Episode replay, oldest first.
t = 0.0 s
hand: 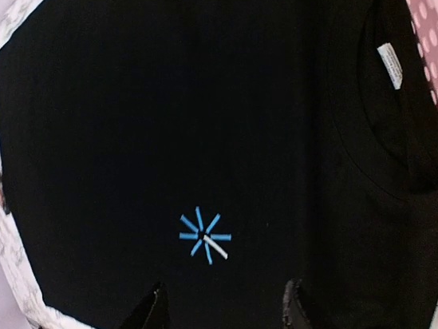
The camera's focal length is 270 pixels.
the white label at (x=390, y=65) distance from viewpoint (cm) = 14.3
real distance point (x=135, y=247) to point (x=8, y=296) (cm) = 72.3
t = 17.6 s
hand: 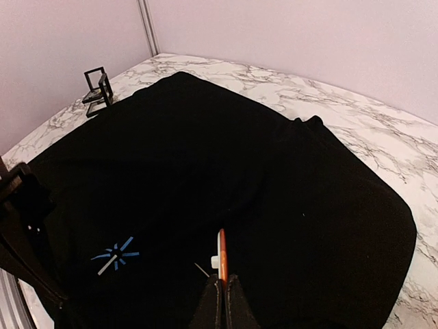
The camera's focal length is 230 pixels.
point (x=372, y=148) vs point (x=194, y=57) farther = point (x=194, y=57)
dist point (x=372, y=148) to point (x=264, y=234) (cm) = 24.2
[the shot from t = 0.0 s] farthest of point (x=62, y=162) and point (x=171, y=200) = point (x=62, y=162)
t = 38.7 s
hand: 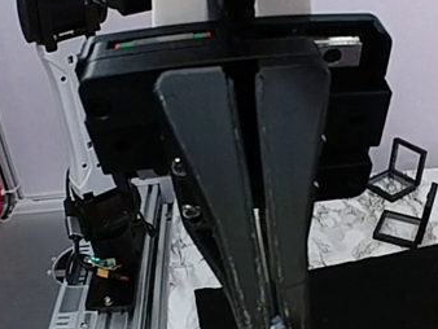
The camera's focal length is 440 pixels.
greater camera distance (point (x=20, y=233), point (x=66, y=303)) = point (x=20, y=233)
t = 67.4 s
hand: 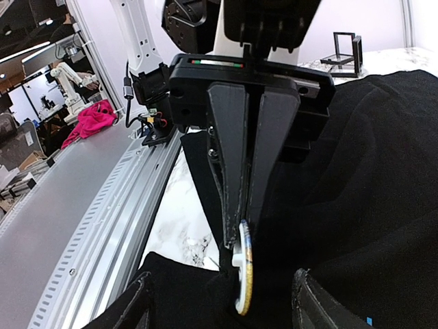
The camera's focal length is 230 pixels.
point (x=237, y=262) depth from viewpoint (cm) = 8.5
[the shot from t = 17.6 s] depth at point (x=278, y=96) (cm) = 47.3
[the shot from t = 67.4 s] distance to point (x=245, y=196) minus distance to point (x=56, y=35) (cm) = -57.7
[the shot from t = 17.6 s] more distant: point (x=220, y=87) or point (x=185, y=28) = point (x=185, y=28)
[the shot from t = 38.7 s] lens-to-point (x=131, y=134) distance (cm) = 13.6
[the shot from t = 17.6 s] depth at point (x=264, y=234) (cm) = 25.7
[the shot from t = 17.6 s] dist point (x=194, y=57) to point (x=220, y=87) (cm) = 27.7
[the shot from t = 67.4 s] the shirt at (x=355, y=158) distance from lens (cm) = 22.0
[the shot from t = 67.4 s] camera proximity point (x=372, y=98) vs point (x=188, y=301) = point (x=188, y=301)
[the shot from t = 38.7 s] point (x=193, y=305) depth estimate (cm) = 53.6
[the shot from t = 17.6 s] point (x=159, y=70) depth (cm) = 67.7
